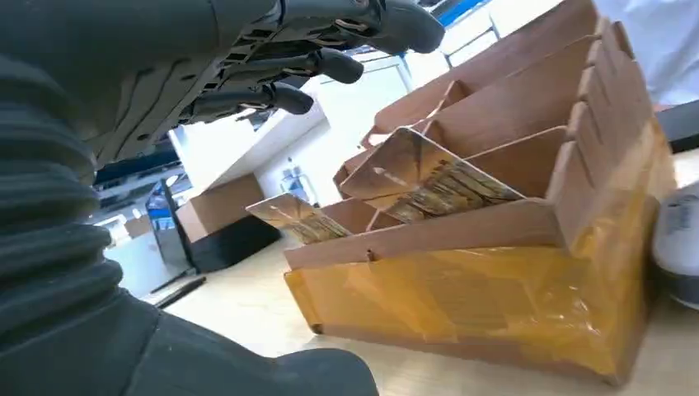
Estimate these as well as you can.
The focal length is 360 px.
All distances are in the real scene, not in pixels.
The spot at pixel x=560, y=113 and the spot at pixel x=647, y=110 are 43 mm apart.
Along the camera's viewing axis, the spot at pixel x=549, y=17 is 204 mm out.
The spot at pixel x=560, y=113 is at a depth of 183 mm.
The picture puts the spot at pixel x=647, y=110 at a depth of 180 mm.
